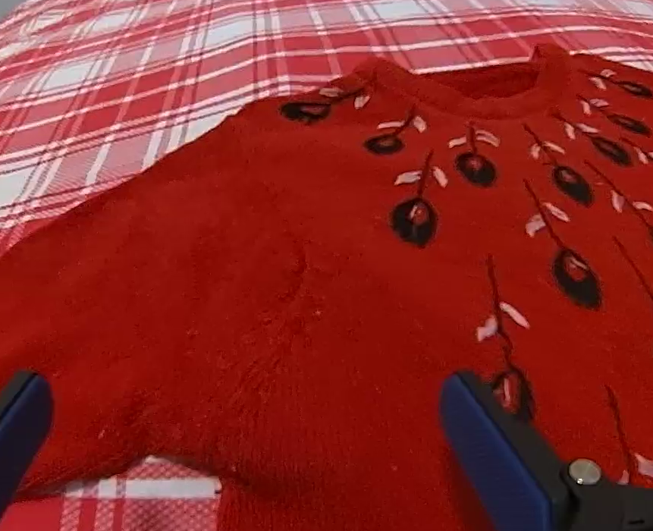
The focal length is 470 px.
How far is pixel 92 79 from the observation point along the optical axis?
13.86 inches

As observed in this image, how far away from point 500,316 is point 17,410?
15.1 cm

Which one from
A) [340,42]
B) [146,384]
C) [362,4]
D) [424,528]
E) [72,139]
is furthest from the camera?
[362,4]

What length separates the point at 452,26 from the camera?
34.5cm

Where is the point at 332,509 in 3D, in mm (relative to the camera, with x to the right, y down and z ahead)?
(4, 70, 121)

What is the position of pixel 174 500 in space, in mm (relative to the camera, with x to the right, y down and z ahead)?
(-46, 77, 131)

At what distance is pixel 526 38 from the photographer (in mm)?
325

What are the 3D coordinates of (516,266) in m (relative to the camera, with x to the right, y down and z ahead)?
(0.076, 0.001, 0.174)

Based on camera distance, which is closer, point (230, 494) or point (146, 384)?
point (230, 494)

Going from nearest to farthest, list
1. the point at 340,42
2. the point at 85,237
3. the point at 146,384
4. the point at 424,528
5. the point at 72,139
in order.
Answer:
the point at 424,528 < the point at 146,384 < the point at 85,237 < the point at 72,139 < the point at 340,42

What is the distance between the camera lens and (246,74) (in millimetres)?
309

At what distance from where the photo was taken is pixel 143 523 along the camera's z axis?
0.13 meters

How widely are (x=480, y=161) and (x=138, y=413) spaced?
0.19 m

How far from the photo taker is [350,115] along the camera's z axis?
0.25 metres

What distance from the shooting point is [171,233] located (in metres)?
0.20

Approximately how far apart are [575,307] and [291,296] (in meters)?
0.11

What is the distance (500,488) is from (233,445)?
3.24 inches

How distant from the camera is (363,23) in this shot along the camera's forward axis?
1.175 feet

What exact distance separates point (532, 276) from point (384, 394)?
77 mm

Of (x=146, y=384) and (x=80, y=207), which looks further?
(x=80, y=207)

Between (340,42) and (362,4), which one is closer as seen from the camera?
(340,42)

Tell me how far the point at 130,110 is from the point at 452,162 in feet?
0.75

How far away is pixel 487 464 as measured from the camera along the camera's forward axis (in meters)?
0.09
